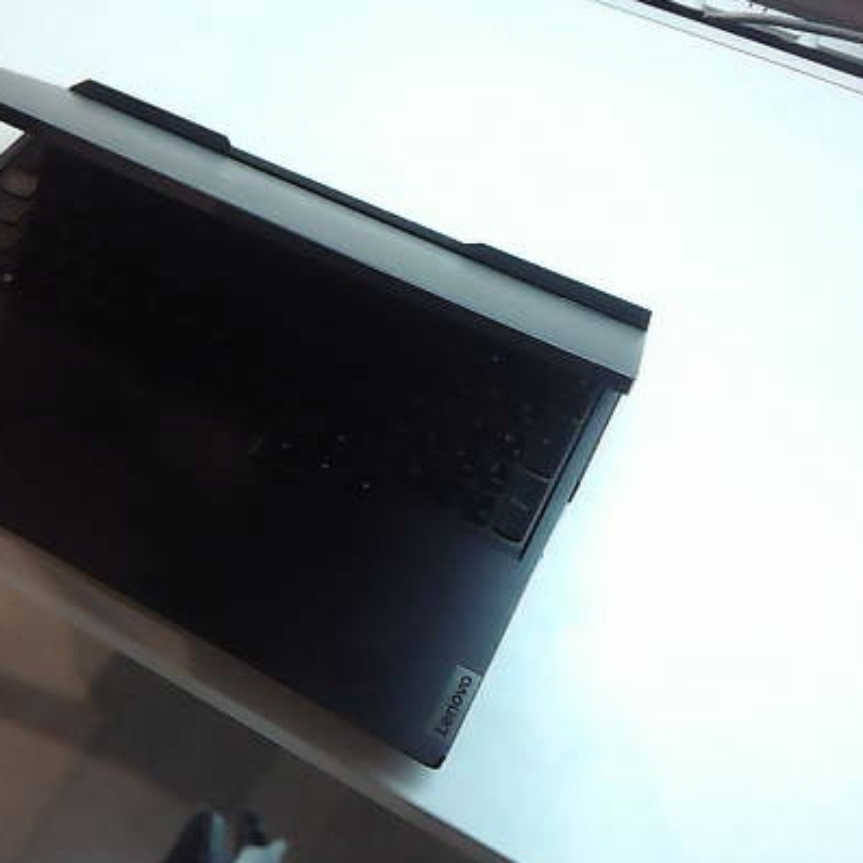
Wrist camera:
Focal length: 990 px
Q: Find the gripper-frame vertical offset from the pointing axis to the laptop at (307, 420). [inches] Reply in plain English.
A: The gripper should go 6.2 inches down.
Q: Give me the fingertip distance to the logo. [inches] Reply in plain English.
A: The fingertips are 12.3 inches from the logo.
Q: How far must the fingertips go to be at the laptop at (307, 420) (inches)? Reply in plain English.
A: I estimate 14.6 inches.
